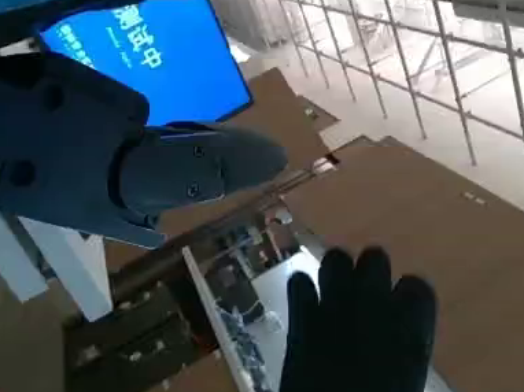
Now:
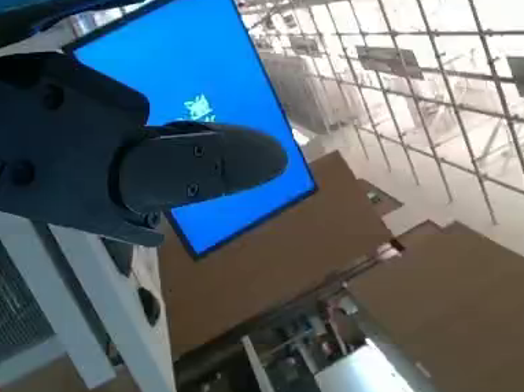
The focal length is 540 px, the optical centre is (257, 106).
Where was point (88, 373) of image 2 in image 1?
[20, 288]
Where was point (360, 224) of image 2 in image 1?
[297, 139]
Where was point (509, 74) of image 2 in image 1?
out of view
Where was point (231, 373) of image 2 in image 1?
[171, 281]
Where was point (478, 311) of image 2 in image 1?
[404, 219]
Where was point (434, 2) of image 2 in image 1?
out of view
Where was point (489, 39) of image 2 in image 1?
out of view
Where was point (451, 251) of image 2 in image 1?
[383, 164]
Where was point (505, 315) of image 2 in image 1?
[429, 222]
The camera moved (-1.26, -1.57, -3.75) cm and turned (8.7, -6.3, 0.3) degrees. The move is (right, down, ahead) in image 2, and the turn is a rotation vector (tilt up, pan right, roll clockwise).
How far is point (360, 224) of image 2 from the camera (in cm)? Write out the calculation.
In image 1: (297, 139)
Lens distortion: small
Without the rotation = (297, 139) rotated by (-8.7, 6.3, -0.3) degrees = (359, 224)
Parallax in x = 359 - 360 = -1 px, too small to triangulate
Depth ~ 390.8 cm
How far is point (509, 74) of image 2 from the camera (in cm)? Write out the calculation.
In image 1: out of view, so can't triangulate
Depth ~ 366.6 cm
